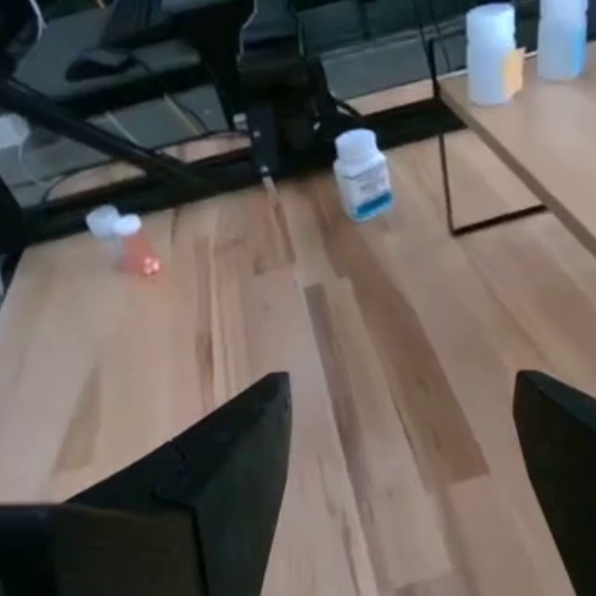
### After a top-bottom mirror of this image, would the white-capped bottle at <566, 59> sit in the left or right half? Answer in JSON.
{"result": "right"}

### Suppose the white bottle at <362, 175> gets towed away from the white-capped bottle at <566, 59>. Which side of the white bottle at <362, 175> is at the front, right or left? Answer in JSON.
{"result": "left"}

